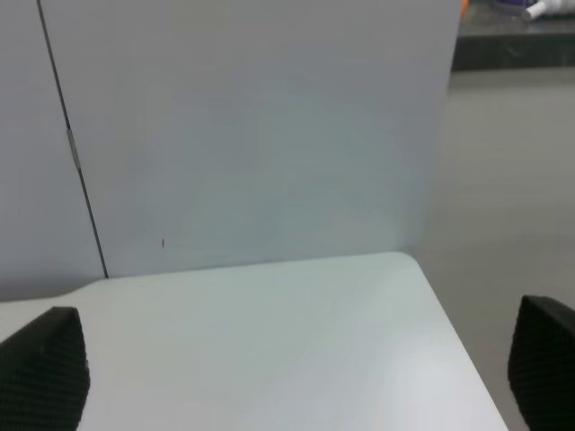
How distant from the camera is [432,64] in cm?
55.9

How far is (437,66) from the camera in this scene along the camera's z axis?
1.842 ft

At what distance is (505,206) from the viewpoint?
2.382ft

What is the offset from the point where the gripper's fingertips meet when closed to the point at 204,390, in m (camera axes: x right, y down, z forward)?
(-0.084, 0.137, 0.412)

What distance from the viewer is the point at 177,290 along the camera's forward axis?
2.153ft

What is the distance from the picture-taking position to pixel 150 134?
1.874ft

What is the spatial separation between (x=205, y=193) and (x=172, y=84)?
0.133m

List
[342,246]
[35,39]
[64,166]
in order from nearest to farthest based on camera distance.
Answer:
1. [35,39]
2. [64,166]
3. [342,246]

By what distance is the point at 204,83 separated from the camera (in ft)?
1.792

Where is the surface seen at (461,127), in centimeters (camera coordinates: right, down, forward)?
(21.1, -10.9, 65.3)

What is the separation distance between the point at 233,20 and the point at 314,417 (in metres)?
0.377

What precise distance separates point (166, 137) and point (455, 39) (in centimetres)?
31.4

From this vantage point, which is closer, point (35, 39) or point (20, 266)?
point (35, 39)

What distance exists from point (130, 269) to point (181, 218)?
0.101m

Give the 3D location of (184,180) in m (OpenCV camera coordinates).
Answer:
(-0.113, -0.044, 0.608)

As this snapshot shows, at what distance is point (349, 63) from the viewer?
54.9 cm

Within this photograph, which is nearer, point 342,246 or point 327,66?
point 327,66

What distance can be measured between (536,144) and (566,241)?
18.0cm

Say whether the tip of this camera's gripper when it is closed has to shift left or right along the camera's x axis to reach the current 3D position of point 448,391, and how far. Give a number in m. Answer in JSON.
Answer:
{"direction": "right", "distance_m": 0.153}

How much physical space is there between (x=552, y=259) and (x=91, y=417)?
63.9 cm

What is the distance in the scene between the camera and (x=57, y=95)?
537mm

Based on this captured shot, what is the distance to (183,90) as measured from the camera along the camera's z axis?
1.796ft

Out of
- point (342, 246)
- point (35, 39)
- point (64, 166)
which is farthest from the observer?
point (342, 246)

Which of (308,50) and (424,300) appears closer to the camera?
(308,50)

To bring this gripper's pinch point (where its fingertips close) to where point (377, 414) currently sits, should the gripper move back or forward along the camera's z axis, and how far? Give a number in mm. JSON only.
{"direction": "forward", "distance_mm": 386}

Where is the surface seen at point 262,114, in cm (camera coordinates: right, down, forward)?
(-2.4, -11.1, 57.3)

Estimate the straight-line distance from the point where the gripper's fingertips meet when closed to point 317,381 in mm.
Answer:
440
